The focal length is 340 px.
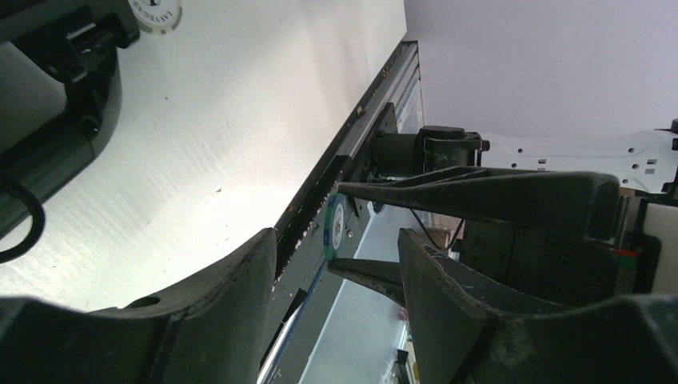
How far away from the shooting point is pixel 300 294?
348 millimetres

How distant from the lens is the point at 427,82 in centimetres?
73.6

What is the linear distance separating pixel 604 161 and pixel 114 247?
0.460m

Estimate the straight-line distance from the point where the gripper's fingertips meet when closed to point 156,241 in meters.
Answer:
0.118

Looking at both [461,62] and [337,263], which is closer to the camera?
[337,263]

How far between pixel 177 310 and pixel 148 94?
166mm

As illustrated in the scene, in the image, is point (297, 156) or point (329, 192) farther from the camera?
point (329, 192)

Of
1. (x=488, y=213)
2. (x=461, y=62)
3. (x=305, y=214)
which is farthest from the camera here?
(x=461, y=62)

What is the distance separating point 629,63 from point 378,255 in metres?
0.532

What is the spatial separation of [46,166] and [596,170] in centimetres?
47.2

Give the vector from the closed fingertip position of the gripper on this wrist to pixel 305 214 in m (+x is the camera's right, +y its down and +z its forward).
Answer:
(-0.035, 0.004, 0.213)

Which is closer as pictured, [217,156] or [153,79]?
[153,79]

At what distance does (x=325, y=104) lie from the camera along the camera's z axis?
14.65 inches

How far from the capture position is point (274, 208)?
30.5cm

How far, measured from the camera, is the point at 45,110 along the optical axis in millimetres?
135

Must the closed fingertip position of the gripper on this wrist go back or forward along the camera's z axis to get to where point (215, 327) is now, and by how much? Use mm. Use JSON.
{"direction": "back", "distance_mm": 76}

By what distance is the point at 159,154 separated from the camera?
0.198 m

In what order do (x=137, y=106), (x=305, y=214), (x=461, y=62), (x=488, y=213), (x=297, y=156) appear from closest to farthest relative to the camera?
(x=488, y=213), (x=137, y=106), (x=297, y=156), (x=305, y=214), (x=461, y=62)

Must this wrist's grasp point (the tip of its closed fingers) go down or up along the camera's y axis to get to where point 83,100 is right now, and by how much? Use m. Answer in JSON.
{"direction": "up", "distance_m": 0.055}

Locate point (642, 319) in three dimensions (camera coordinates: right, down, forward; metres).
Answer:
(0.029, 0.012, 0.033)

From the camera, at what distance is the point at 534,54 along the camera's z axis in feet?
2.040

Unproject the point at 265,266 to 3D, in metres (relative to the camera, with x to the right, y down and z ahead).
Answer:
(-0.026, 0.025, 0.120)

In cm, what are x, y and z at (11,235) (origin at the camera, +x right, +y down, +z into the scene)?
(-13.3, 1.7, 13.8)

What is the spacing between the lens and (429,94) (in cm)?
75.3

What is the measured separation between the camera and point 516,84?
2.195 ft

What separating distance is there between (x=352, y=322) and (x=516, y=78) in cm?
54.9

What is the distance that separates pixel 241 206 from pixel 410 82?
1.645 feet
